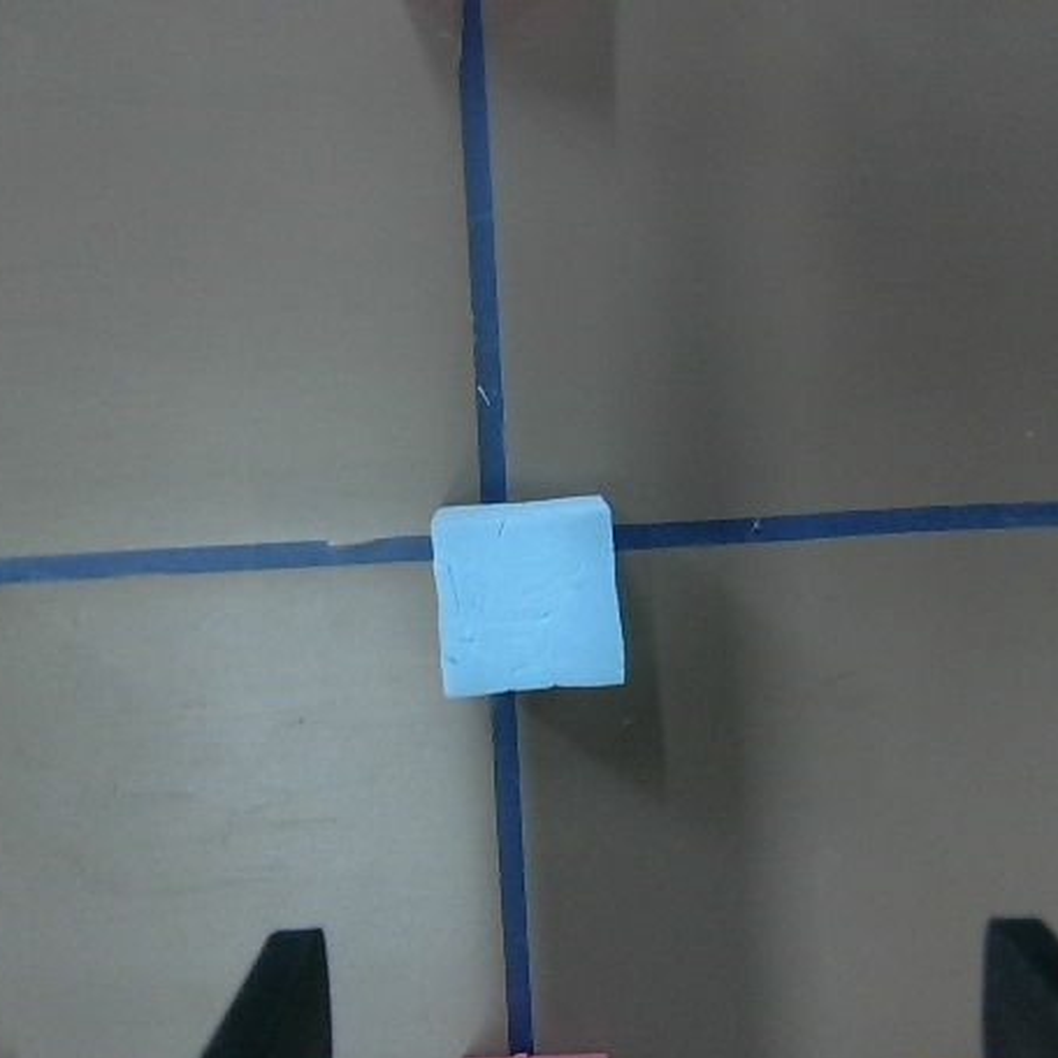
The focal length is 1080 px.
(1) How much is the width of the block at column 525, row 569?
Solution: 5.8 centimetres
